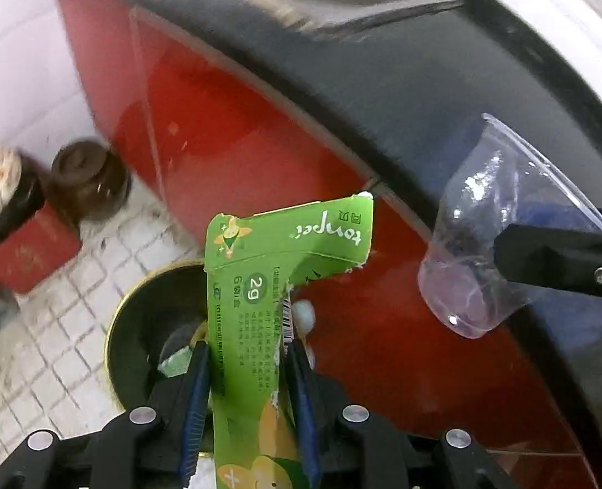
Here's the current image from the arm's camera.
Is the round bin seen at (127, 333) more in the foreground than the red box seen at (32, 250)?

yes

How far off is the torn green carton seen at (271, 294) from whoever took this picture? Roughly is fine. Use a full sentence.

The torn green carton seen at (271, 294) lies at roughly 11 cm from the camera.

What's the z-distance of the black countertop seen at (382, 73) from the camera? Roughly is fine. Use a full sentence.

Along the camera's viewing axis, the black countertop seen at (382, 73) is 24 cm out.

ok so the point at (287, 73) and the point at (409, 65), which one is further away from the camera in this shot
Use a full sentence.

For the point at (287, 73) versus the point at (409, 65), the deeper object is the point at (409, 65).

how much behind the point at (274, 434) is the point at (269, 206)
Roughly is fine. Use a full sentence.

The depth gap between the point at (274, 434) and the farther point at (269, 206) is 34 cm.

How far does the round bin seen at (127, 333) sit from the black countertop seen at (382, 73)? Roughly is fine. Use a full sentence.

The vector from the black countertop seen at (382, 73) to the round bin seen at (127, 333) has a length of 42 cm.

